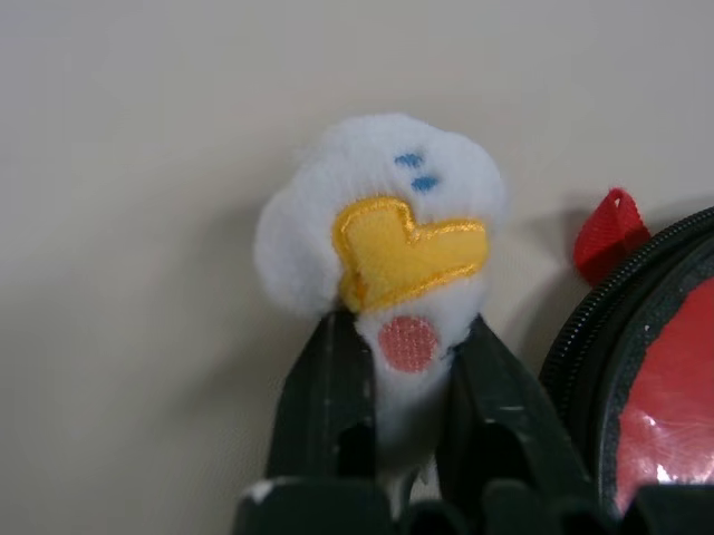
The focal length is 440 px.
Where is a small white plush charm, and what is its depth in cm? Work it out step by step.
Location: (379, 211)
Edges: (255, 250), (471, 321)
Size in the image = √((471 - 255)² + (321 - 250)²) = 227 px
Actual size ≈ 4.0 cm
Depth = focal length × actual size / size in the image = 440 × 4.0 / 227 = 7.8 cm
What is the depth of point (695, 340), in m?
0.103
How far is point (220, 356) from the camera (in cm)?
9.8
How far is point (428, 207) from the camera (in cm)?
7.5
